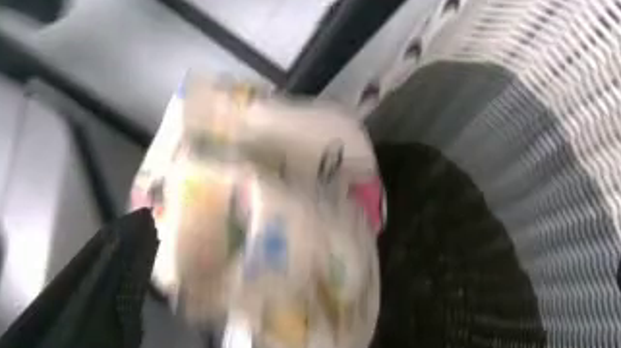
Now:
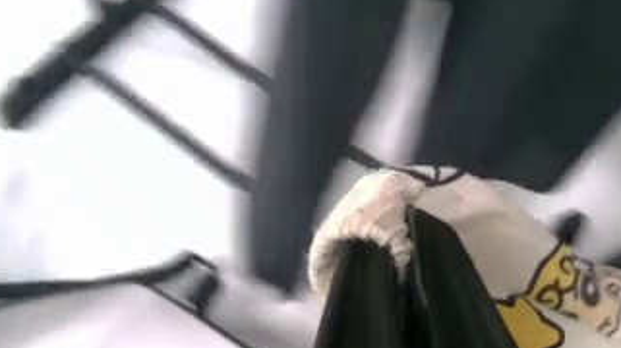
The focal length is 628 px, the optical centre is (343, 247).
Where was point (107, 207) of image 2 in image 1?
out of view
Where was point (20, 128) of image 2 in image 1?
out of view
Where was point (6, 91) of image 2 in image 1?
out of view
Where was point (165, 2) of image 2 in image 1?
out of view
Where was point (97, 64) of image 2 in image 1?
out of view
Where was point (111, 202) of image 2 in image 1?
out of view
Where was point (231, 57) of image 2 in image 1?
out of view
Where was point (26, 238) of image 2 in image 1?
out of view
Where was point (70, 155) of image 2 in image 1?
out of view
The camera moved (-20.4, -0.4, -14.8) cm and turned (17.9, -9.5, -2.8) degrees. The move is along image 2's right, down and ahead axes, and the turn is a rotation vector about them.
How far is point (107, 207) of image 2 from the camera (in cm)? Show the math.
In image 1: out of view, so can't triangulate
Depth by eye ≈ 84.3 cm
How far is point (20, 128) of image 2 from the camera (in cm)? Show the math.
In image 1: out of view, so can't triangulate
Depth by eye ≈ 85.2 cm
